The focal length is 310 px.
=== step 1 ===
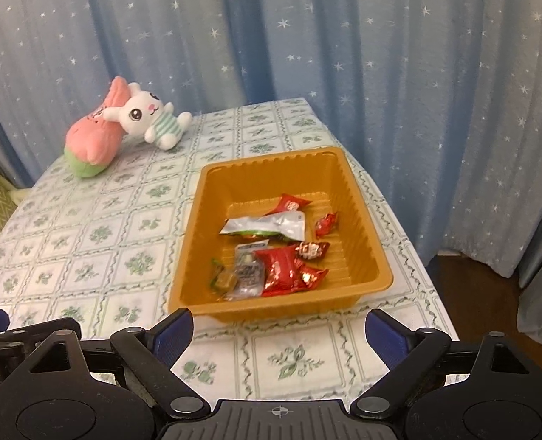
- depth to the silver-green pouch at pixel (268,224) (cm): 41.6
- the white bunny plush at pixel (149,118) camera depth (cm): 64.8
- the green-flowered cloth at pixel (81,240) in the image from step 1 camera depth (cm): 49.6
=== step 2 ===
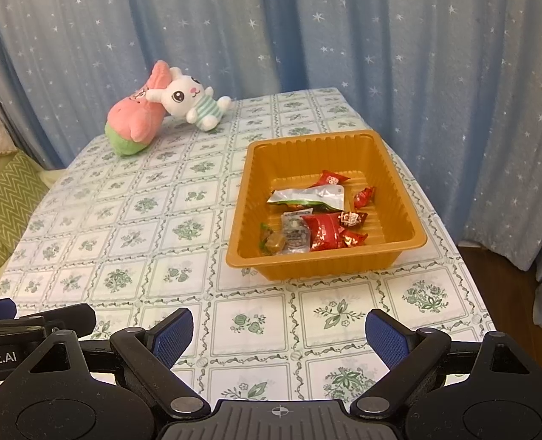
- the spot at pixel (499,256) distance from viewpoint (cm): 120.0
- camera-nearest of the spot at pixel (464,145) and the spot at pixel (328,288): spot at pixel (328,288)
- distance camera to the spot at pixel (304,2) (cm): 75.1
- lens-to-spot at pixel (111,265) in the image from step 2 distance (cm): 45.4
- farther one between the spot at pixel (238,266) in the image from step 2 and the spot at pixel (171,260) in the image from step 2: spot at pixel (171,260) in the image from step 2
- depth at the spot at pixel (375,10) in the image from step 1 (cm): 67.8
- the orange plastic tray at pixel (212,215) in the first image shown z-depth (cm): 43.8
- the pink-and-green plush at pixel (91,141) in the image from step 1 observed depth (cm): 59.9
